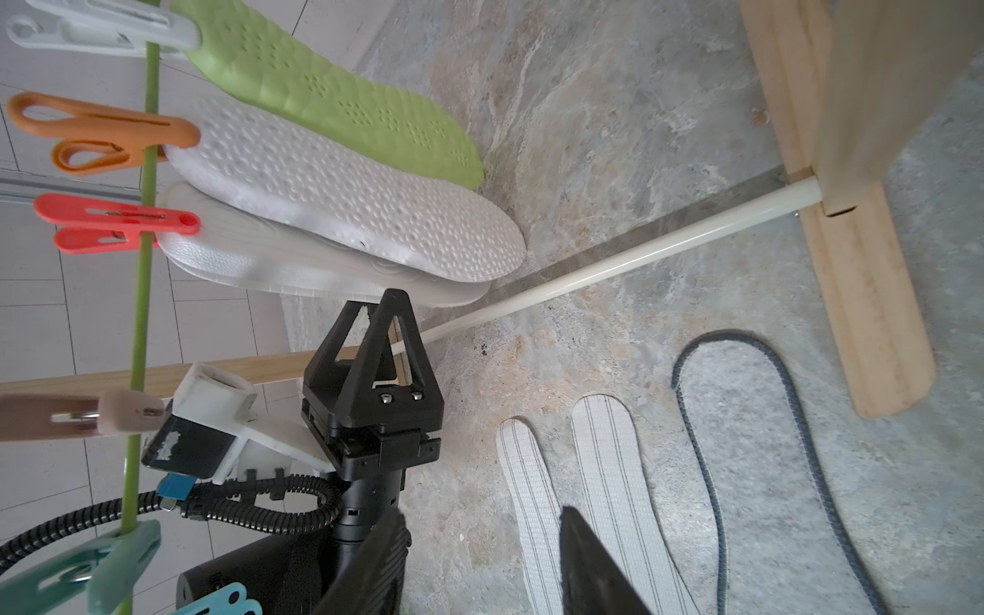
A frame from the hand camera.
To drag the pale green insole across to the red clothespin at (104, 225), does it go up or down in the image? -> down
is the red clothespin on the left or right of the robot's hand in this shot? -> left
Does the pale green insole appear to the left of the jaws? True or false? -> True
